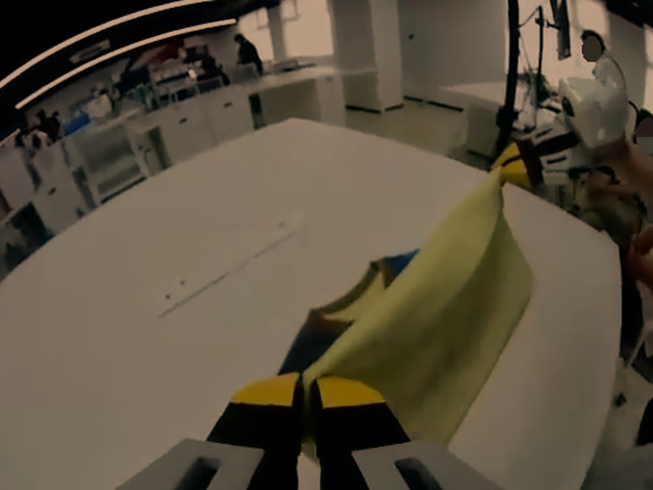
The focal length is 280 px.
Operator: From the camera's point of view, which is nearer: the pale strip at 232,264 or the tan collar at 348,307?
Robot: the tan collar
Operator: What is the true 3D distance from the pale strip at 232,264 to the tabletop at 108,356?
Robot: 24.7 cm
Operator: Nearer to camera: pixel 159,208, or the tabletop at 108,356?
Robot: the tabletop at 108,356
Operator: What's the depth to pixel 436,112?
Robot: 389.7 cm
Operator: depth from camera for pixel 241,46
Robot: 356.9 cm
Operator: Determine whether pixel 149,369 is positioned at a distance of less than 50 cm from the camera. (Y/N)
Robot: Y
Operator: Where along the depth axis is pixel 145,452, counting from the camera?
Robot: 19.3 cm
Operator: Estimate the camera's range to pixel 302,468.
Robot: 19.8 cm
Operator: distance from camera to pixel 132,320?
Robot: 33.8 cm
